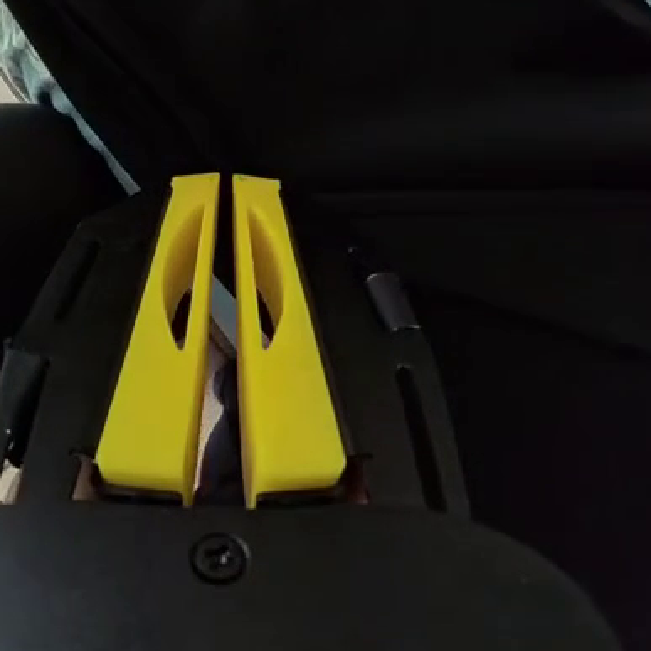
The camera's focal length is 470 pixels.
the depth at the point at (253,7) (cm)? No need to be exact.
Somewhere near 14 cm.
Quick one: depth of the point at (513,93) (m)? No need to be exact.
Its depth is about 0.15 m.
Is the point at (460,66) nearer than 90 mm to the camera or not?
no
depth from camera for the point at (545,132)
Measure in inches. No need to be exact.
6 in from the camera.
